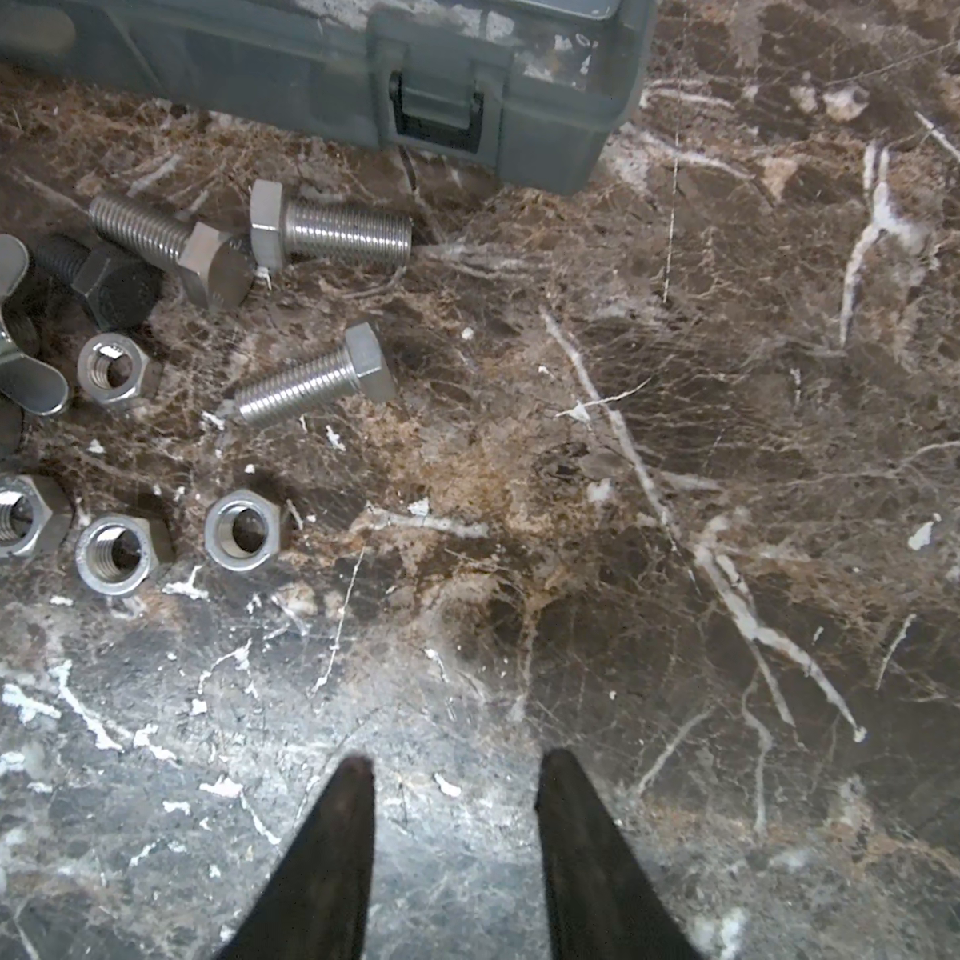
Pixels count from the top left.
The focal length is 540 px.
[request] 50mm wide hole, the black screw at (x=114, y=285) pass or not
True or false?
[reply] true
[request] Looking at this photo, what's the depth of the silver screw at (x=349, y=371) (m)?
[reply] 0.169m
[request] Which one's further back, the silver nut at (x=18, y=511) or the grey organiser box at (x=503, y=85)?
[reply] the silver nut
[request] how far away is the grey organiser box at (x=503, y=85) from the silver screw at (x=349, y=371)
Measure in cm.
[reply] 8.5cm
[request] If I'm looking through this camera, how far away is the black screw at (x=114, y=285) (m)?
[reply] 0.168m
